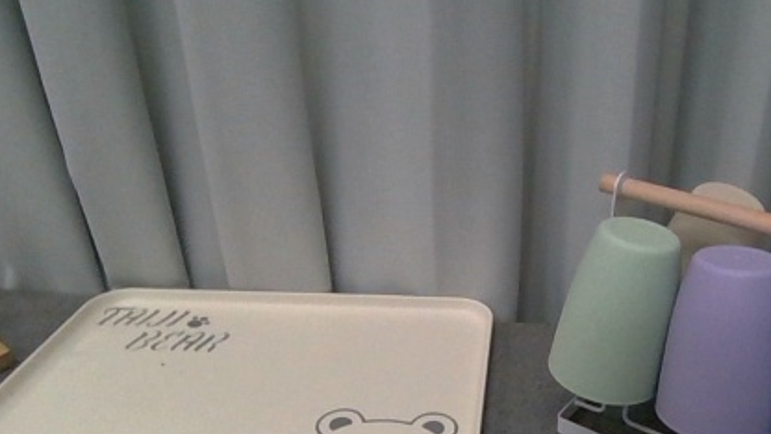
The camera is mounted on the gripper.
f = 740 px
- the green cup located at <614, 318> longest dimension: 12.1 centimetres
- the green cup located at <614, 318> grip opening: 6.8 centimetres
